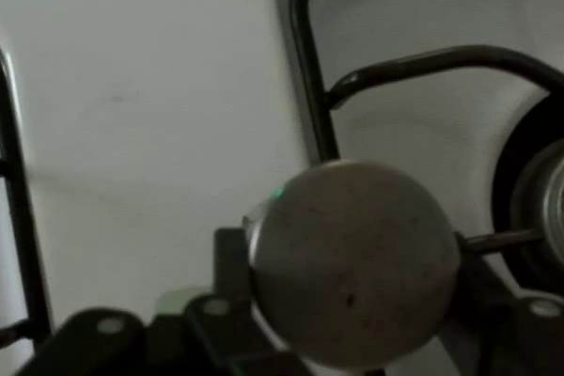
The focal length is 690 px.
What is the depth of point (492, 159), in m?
0.261
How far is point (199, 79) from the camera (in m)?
0.241
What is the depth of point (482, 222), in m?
0.259
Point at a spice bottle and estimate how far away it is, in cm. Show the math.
Location: (367, 259)
Endpoints: (307, 171), (400, 358)
Size in pixels = sqrt((400 - 307)^2 + (358 - 171)^2) = 209 px
Actual size: about 4.3 cm
Distance = focal length * actual size / size in pixels = 690 * 4.3 / 209 = 14.2 cm
